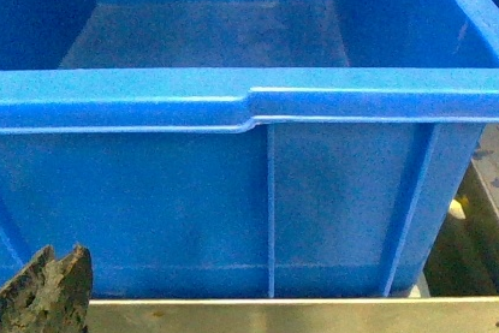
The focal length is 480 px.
### how far do the fingers have to go forward to get to the blue bin at x=232, y=120
The blue bin at x=232, y=120: 7.9 cm.

### Hey, is the hand aimed at the blue bin at x=232, y=120 to within about 5 cm?
yes

